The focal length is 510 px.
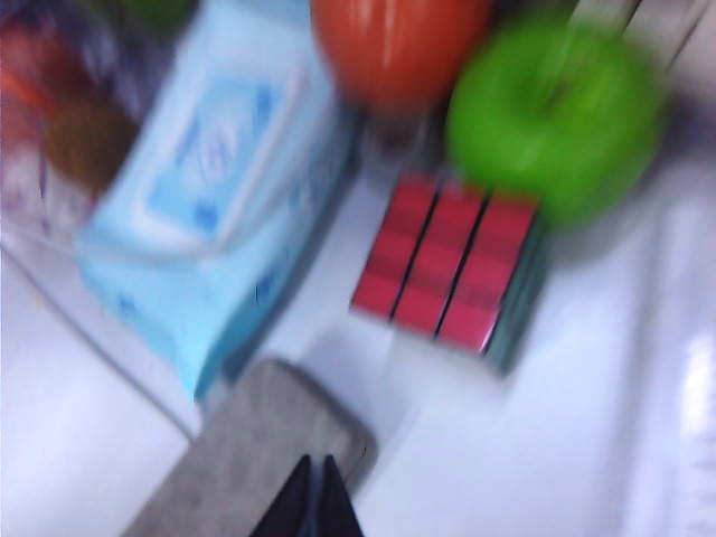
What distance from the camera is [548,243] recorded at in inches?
8.28

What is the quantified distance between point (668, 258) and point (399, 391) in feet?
0.417

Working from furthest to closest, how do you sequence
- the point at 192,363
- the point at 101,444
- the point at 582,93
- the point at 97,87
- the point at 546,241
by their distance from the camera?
the point at 97,87
the point at 101,444
the point at 192,363
the point at 546,241
the point at 582,93

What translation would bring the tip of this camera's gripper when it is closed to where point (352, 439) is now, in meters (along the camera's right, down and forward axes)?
(0.004, 0.033, 0.112)

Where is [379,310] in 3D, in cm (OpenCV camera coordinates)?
(0.6, 1.6, 19.2)

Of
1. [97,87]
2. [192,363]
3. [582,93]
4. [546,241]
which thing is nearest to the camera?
[582,93]

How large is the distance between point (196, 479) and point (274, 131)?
0.551 ft

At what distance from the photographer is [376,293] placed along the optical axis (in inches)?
7.65

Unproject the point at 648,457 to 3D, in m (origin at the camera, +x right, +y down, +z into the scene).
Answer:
(0.106, 0.071, 0.192)

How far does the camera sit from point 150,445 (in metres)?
0.282

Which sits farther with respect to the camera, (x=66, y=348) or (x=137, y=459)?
(x=66, y=348)

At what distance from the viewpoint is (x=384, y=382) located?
242 millimetres

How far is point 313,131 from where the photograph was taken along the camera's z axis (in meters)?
0.253

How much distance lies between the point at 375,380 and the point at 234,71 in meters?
0.185

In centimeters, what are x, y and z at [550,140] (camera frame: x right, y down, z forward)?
(6.5, -4.4, 17.7)

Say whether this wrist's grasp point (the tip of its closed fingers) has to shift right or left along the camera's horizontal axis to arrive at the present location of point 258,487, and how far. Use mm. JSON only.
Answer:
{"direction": "left", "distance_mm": 35}

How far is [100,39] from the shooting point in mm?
377

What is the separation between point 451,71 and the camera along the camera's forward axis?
205mm

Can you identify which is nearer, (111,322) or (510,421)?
(510,421)

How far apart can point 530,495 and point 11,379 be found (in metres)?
0.333

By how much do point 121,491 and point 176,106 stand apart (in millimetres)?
217

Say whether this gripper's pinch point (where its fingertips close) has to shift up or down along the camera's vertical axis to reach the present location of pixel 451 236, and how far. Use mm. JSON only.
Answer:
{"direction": "up", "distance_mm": 48}

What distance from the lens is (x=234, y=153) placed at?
0.265 meters

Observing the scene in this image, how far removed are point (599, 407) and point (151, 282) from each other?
0.218 meters

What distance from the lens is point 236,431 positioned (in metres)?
0.224

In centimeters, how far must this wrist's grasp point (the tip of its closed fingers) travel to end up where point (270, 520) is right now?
1.8

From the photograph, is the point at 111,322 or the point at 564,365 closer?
the point at 564,365
